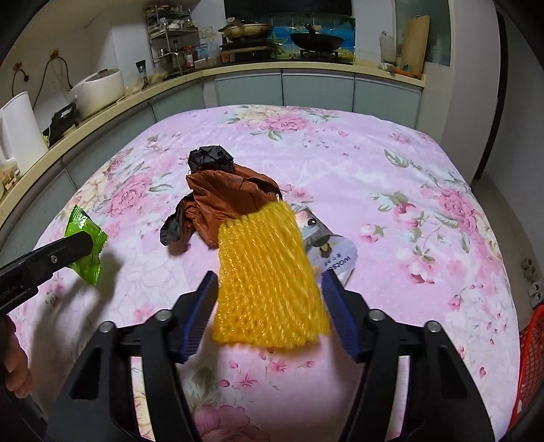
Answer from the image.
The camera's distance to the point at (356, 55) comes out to 1025 millimeters.
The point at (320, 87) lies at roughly 851 millimeters from the camera.
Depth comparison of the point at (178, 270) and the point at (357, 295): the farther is the point at (178, 270).
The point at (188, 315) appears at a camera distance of 76 millimeters.
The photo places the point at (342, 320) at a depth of 80 millimeters.
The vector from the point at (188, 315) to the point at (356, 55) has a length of 1675 millimeters.
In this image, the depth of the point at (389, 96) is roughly 784 millimeters.
